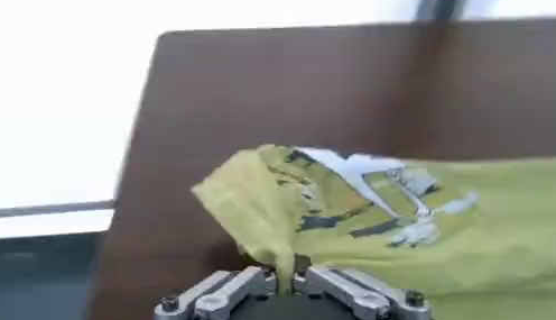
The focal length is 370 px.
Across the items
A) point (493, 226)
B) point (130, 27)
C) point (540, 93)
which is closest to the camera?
point (493, 226)

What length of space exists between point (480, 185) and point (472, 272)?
0.093 meters

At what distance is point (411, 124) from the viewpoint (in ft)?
1.321

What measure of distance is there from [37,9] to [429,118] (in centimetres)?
71.4

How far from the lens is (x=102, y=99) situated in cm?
82.1

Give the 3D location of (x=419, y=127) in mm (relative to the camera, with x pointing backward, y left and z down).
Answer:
(-397, -149, -34)

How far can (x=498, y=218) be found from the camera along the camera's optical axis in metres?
0.304

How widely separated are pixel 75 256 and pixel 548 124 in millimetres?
1338

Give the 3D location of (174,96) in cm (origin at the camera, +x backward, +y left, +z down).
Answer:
(-48.7, 13.8, -8.4)

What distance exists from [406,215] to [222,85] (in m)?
0.300

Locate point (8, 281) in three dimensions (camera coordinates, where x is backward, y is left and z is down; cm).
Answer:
(-119.0, 91.1, 40.9)

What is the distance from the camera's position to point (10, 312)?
111.5 cm

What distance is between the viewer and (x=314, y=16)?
0.732m

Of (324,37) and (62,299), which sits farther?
(62,299)

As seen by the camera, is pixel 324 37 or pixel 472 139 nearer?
pixel 472 139

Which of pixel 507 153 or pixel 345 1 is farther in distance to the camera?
pixel 345 1

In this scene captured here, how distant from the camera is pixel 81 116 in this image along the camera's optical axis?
2.800 ft

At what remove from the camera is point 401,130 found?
0.397 m

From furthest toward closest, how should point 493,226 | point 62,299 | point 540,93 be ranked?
1. point 62,299
2. point 540,93
3. point 493,226

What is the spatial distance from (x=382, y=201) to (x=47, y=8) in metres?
0.714

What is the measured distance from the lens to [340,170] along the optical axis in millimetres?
314

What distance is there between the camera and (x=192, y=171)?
0.389 m

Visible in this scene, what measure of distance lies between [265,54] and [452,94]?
0.823 feet
